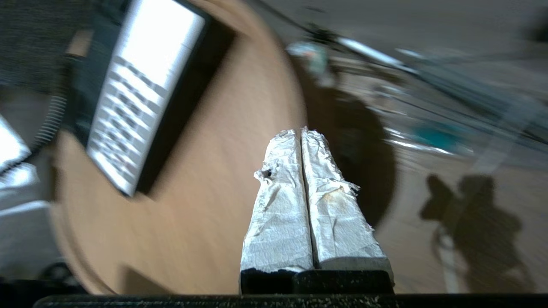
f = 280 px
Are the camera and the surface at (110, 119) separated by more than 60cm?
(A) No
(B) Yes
(A) No
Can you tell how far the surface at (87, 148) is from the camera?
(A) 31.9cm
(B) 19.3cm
(A) 31.9cm
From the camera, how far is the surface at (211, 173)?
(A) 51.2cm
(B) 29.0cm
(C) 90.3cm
(B) 29.0cm
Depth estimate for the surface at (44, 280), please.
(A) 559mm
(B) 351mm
(A) 559mm
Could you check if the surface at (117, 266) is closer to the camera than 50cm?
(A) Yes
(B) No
(A) Yes
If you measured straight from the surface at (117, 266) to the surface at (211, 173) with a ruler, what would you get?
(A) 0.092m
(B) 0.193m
(B) 0.193m
